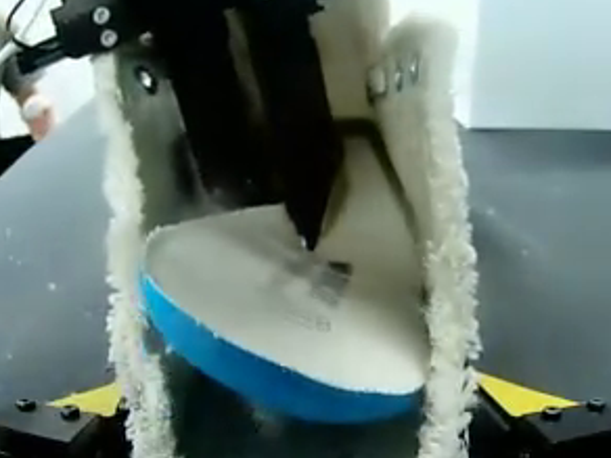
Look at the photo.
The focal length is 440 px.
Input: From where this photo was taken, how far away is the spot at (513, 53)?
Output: about 30.1 centimetres
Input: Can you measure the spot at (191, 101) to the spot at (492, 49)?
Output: about 26.6 centimetres
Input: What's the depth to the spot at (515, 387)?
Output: about 9.4 centimetres
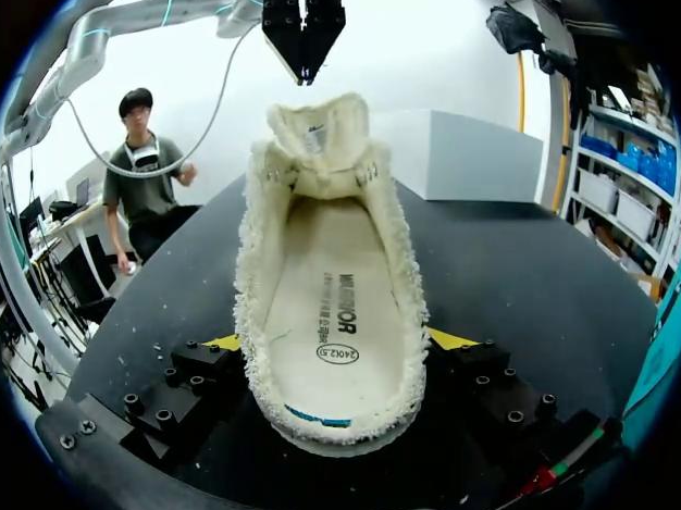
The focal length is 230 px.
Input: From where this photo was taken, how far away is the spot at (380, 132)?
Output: about 48.3 centimetres
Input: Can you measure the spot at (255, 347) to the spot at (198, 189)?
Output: about 169.8 centimetres
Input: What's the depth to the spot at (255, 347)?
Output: about 8.0 centimetres
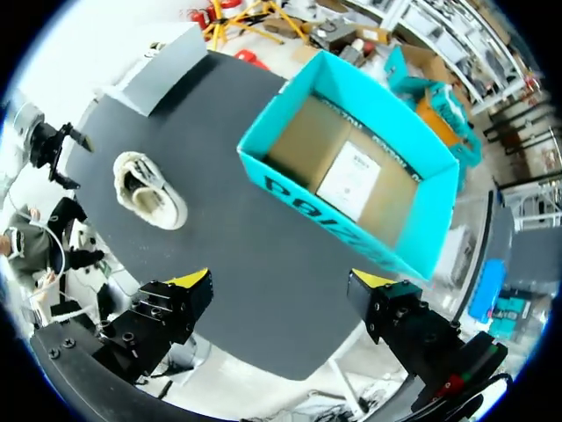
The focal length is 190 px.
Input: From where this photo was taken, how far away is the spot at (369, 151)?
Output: about 41.9 centimetres
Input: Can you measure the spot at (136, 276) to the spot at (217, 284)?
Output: about 23.7 centimetres
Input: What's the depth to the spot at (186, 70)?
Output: about 39.6 centimetres
